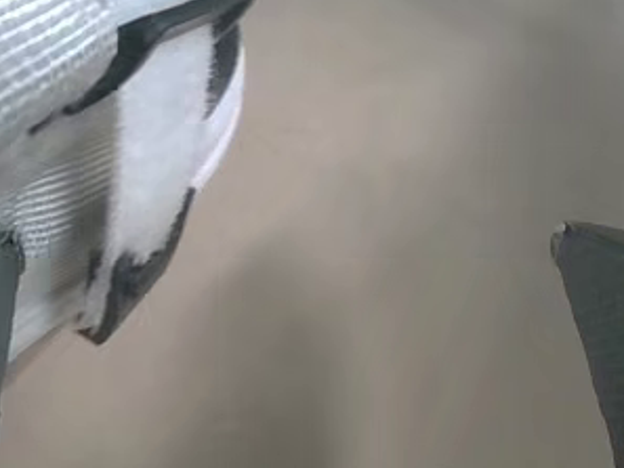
Looking through the camera, the spot at (230,359) is about 14 centimetres away.
Between the spot at (312,267) and the spot at (30,217), the distance is 7 centimetres.
Subtracting the depth of the spot at (30,217) from that of the spot at (175,364) gives 3 centimetres.
Measured point to point, the spot at (351,177) and the spot at (391,273) are 3 centimetres apart.
From where the picture was taken, the spot at (173,112) is about 11 centimetres away.
